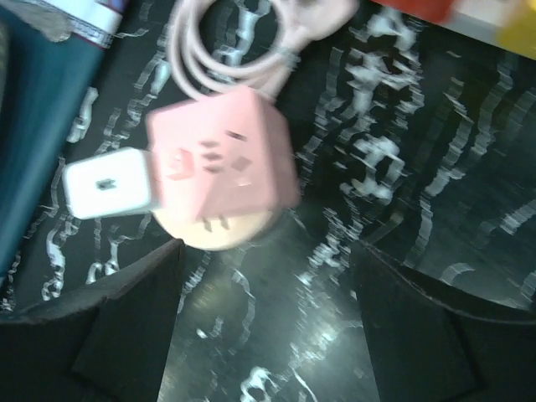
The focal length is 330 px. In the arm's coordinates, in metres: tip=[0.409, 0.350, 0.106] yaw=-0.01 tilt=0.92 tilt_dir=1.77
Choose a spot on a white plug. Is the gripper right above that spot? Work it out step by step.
White plug: pixel (108, 187)
Spot straight below the gripper: (303, 234)
Offset right in the picture ~ -0.092 m
Offset up in the picture ~ 0.030 m
Picture right, in the arm's axes = (cos(yaw), sin(yaw)) = (cos(-0.01), sin(-0.01)) = (1.000, -0.010)
Picture up, in the arm's axes = (-sin(yaw), cos(yaw)) = (0.010, 1.000)
Move = offset right * picture right + offset up * picture up = -0.092 * (1.000, -0.010) + 0.030 * (0.010, 1.000) = (-0.092, 0.031) m
New position = tip + move = (0.409, 0.350) + (-0.092, 0.031) = (0.317, 0.381) m
Distance to move = sqrt((-0.092)**2 + 0.031**2) = 0.097 m
Lined up (within 0.02 m)? 0.097 >= 0.02, so no
